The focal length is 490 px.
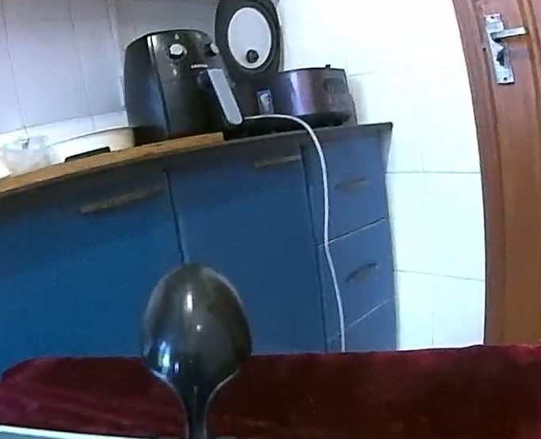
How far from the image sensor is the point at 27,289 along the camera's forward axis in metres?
0.603

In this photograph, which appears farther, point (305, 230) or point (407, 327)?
point (407, 327)

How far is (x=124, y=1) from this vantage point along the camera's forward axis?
4.258ft

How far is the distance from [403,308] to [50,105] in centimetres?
116.5

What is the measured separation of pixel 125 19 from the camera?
130.0cm

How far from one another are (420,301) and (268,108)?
0.713 m

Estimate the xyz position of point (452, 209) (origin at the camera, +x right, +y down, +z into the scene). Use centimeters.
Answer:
(50.7, -4.6, 128.8)

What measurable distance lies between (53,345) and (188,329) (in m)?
0.613

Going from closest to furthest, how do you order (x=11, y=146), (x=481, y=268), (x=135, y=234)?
1. (x=135, y=234)
2. (x=11, y=146)
3. (x=481, y=268)

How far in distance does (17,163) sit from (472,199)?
1110 mm

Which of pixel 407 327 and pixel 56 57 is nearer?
pixel 56 57

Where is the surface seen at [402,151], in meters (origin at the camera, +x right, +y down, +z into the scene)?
(0.379, -0.205, 1.348)

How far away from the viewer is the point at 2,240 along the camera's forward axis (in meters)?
0.578

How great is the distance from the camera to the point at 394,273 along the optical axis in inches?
56.58

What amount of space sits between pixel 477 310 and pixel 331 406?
111.5 centimetres

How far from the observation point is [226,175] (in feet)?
2.955

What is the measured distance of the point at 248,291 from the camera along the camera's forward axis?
37.23 inches

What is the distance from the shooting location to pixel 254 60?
1.412 meters

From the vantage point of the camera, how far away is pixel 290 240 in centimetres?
104.7

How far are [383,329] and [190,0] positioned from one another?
1205 millimetres

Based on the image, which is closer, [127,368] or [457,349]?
[457,349]

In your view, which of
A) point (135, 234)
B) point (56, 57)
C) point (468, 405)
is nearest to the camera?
point (468, 405)

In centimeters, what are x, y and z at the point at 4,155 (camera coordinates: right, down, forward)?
(-51.5, -15.1, 85.4)
